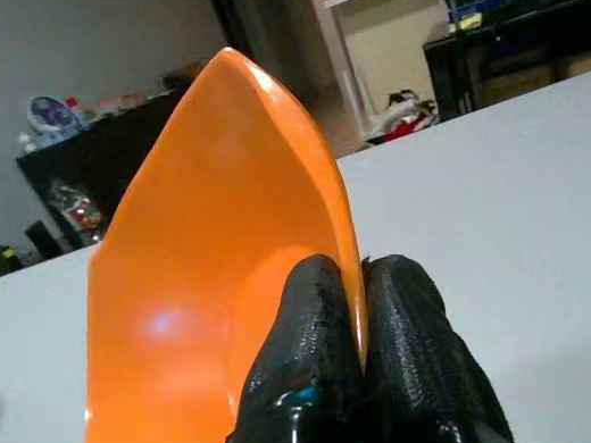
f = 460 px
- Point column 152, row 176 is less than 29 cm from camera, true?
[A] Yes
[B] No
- [A]
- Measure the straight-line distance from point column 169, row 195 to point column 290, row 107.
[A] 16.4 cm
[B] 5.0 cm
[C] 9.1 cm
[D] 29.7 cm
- [C]
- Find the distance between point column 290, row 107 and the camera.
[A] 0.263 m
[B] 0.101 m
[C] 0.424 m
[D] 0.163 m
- [B]
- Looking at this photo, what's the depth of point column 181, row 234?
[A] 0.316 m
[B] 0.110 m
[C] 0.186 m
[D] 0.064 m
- [C]
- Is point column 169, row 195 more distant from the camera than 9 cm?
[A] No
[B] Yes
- [B]
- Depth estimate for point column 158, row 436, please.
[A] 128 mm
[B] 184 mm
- [B]
